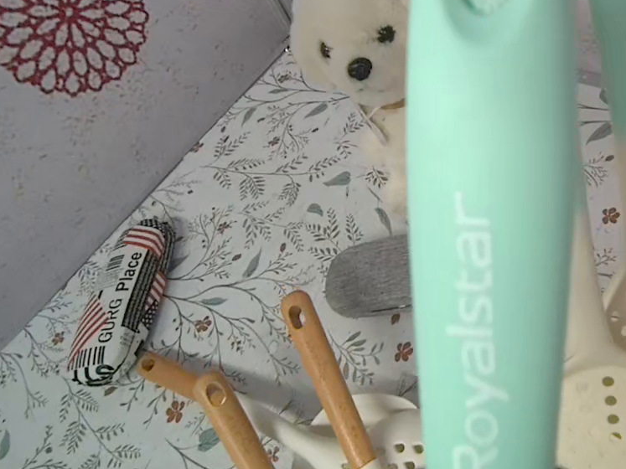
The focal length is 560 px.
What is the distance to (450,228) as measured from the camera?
59mm

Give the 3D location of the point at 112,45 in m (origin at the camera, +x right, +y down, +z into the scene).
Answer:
(-0.222, -0.212, 0.753)

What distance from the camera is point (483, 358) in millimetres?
63

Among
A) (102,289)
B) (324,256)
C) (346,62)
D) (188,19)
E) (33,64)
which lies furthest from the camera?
(188,19)

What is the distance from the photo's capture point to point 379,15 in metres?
0.424

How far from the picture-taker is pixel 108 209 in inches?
32.29

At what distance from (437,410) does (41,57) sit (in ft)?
2.414

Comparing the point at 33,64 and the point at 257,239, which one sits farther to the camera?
the point at 33,64

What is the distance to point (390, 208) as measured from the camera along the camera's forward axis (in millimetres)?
571

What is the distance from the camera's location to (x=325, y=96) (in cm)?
71.7

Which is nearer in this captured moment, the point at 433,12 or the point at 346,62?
the point at 433,12

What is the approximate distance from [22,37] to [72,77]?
61 mm

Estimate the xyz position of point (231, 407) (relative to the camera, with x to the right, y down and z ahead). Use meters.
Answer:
(-0.049, 0.112, 0.446)

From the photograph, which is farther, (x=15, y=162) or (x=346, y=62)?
(x=15, y=162)

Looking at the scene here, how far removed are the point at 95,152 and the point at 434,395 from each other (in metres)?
0.773

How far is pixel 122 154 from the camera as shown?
807 millimetres

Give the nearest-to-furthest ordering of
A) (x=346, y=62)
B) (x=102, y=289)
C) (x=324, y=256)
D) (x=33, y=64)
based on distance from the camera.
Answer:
1. (x=346, y=62)
2. (x=324, y=256)
3. (x=102, y=289)
4. (x=33, y=64)

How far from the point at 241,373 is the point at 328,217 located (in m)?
0.161

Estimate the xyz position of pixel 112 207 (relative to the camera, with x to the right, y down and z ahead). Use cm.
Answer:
(-23.5, -3.7, 82.3)

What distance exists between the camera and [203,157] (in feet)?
2.454

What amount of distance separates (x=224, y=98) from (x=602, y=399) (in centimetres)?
72.1

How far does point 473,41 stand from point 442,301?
2.7cm

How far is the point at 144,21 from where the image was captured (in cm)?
76.5
